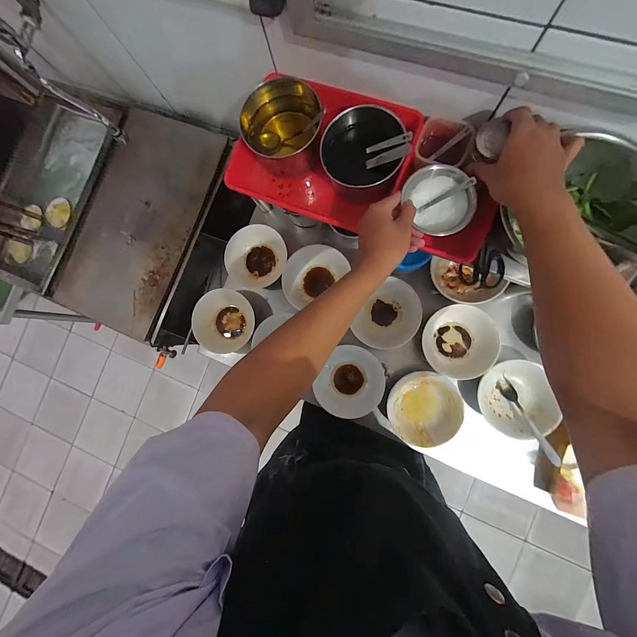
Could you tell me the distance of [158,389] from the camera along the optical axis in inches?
65.86

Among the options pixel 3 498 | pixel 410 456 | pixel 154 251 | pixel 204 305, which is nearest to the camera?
pixel 410 456

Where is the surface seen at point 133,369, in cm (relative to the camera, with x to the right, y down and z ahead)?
(-109.3, 30.0, 167.0)

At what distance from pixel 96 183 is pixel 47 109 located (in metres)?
0.310

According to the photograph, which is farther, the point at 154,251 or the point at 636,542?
the point at 154,251

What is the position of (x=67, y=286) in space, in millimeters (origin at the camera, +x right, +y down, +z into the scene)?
(-692, -88, 777)

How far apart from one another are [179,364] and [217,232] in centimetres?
116.0

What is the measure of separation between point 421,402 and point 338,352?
219 millimetres

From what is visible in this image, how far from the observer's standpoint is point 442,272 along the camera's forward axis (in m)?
0.633

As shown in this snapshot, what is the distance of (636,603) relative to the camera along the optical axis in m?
0.202

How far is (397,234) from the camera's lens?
402 mm

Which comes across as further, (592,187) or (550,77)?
(592,187)

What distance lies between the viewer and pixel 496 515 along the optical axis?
1442 mm

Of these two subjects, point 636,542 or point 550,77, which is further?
point 550,77

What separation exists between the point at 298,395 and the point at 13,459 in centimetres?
262.0

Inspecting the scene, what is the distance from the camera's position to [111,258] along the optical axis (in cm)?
79.5

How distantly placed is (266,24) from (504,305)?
709mm

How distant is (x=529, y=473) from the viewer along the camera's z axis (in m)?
0.649

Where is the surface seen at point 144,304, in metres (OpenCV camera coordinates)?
(-0.460, -0.038, 0.745)

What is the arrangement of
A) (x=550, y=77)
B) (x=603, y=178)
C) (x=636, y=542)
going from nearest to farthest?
1. (x=636, y=542)
2. (x=550, y=77)
3. (x=603, y=178)

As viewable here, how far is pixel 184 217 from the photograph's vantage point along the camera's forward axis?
760 mm

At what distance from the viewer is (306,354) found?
0.358 m

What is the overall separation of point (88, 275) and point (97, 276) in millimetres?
22
